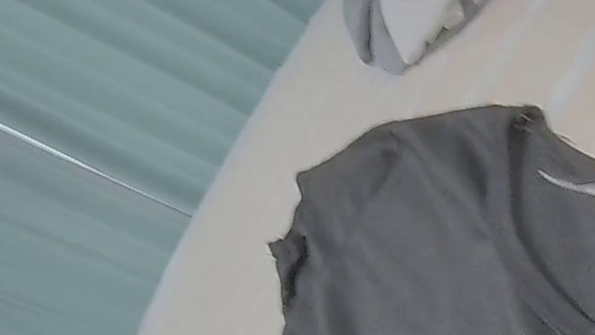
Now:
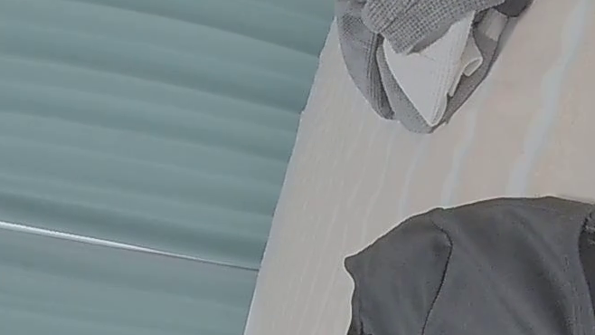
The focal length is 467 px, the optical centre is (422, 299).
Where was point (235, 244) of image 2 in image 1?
[176, 184]
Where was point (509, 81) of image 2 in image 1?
[479, 34]
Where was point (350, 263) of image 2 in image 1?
[300, 178]
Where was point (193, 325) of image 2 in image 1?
[113, 256]
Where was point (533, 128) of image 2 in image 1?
[490, 65]
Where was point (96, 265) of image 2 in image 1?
[33, 171]
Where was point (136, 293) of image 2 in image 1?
[66, 210]
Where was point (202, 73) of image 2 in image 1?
[191, 9]
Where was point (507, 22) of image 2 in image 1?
out of view
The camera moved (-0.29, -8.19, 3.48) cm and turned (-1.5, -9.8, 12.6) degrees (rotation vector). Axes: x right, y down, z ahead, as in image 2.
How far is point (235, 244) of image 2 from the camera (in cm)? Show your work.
In image 1: (176, 184)
Lens distortion: too large to triangulate
Estimated depth ~ 165.4 cm
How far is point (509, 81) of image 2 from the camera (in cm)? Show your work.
In image 1: (479, 34)
Lens distortion: too large to triangulate
Estimated depth ~ 27.3 cm
